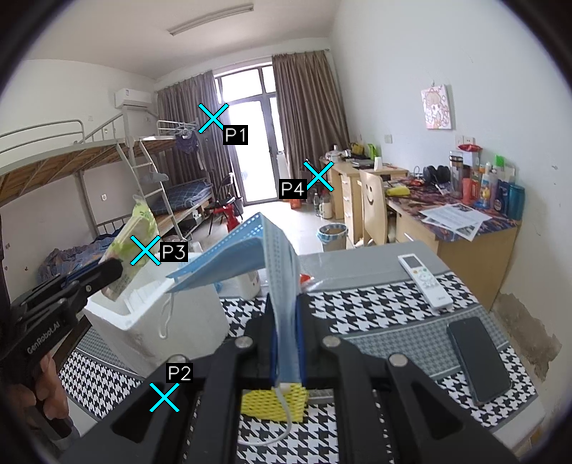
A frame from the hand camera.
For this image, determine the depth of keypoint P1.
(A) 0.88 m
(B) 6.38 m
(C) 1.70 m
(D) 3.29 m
(D) 3.29 m
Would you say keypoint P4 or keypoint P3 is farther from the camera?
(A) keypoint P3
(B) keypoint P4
(B) keypoint P4
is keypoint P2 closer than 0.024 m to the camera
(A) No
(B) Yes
(A) No
